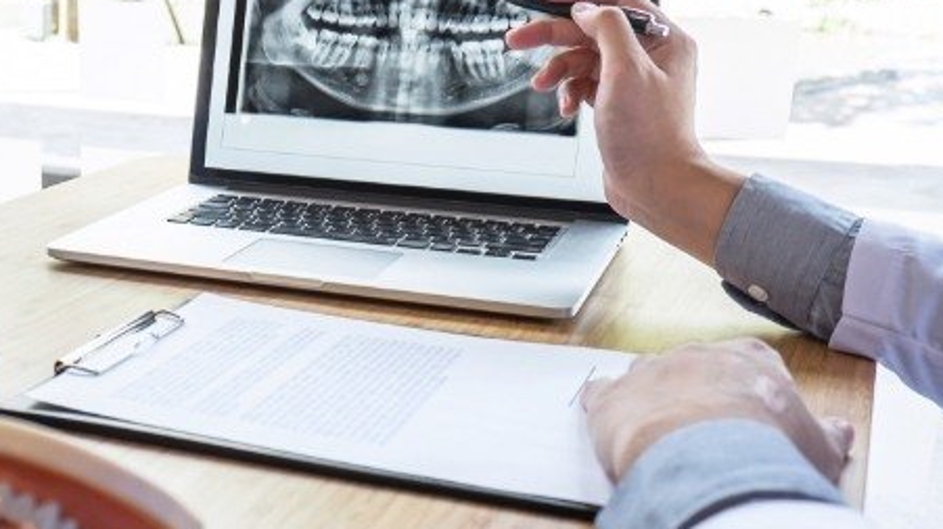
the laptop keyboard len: 0.23 meters
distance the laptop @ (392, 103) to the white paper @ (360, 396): 0.37 meters
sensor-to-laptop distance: 1.31 meters
